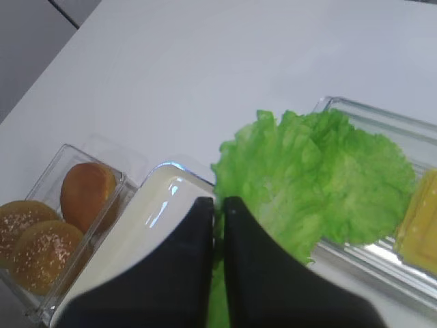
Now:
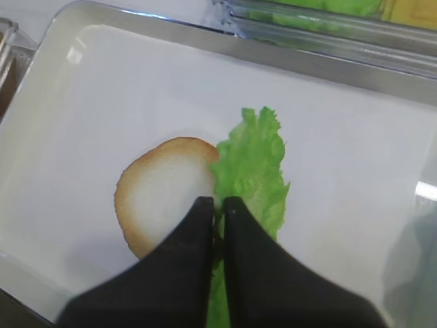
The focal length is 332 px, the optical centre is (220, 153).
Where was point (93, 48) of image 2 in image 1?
[174, 197]
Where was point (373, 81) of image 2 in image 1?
[382, 292]
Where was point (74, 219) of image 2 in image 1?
out of view
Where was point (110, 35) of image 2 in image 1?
[189, 189]
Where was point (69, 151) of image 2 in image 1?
hidden
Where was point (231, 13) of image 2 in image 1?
hidden
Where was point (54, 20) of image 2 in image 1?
[152, 175]
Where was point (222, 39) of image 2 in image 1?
hidden
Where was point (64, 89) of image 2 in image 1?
[148, 225]
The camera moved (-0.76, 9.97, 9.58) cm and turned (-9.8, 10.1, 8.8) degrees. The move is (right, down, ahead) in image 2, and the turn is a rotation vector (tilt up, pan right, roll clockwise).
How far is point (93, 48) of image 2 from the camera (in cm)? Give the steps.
Same point in image 1: (174, 197)
Lens distortion: small
Corrected for the turn = (174, 197) rotated by (9.8, -10.1, -8.8) degrees = (116, 152)
Shift in y = 152 - 48 = 104 px
Pixels from centre = 152 - 153 = -1 px
Depth = (focal length * move down - pixels from centre * move ahead) / shift = (332 * 9.97 - (-1) * 9.58) / 104 = (3310.04 - (-9.58)) / 104 = 3319.62 / 104 = 31.9 cm
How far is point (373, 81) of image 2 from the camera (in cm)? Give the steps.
Same point in image 1: (382, 292)
Lens distortion: small
Corrected for the turn = (382, 292) rotated by (9.8, -10.1, -8.8) degrees = (322, 204)
Shift in y = 204 - 81 = 123 px
Pixels from centre = 204 - 153 = 51 px
Depth = (focal length * move down - pixels from centre * move ahead) / shift = (332 * 9.97 - 51 * 9.58) / 123 = (3310.04 - 488.58) / 123 = 2821.46 / 123 = 22.9 cm
